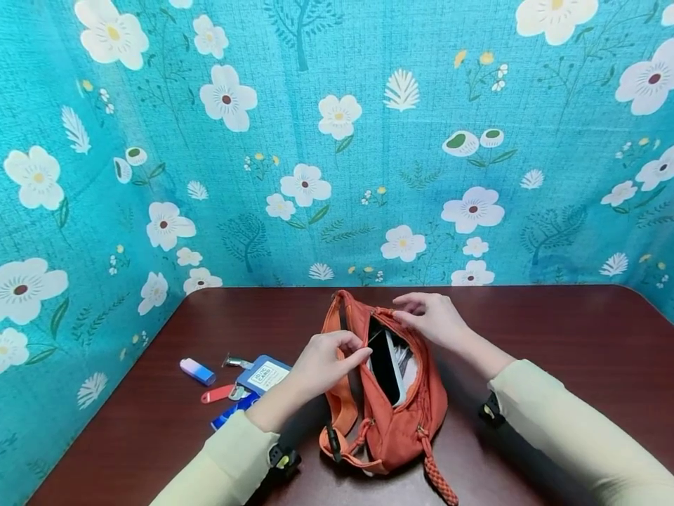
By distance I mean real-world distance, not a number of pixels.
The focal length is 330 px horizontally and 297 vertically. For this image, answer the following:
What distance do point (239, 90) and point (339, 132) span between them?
0.17 metres

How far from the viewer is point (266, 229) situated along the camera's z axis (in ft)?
2.25

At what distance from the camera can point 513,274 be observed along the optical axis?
72.7 centimetres

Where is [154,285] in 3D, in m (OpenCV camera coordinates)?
(-0.335, 0.067, 0.632)

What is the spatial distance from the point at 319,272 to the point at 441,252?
274 mm

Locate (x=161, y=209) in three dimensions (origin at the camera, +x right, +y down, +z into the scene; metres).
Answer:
(-0.345, -0.096, 0.673)

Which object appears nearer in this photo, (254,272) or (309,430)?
(309,430)

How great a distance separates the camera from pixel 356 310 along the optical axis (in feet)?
1.82

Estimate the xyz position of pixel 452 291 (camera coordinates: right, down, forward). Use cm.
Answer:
(26.8, 9.9, 75.1)

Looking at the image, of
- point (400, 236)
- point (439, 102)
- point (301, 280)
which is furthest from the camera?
point (301, 280)

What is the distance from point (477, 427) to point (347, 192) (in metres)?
0.46

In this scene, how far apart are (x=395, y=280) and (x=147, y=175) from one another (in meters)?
0.55

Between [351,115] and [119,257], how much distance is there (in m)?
0.43

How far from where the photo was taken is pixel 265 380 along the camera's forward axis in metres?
0.57

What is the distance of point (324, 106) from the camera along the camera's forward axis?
521mm

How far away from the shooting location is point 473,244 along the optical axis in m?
0.69

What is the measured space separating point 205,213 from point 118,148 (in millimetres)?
181

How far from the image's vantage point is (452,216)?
25.62 inches

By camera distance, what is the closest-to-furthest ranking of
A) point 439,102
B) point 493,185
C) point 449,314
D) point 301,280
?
point 449,314 → point 439,102 → point 493,185 → point 301,280

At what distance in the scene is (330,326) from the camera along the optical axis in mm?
601

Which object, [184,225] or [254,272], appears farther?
[254,272]

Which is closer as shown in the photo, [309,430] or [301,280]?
[309,430]

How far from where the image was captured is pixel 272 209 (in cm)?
65.1
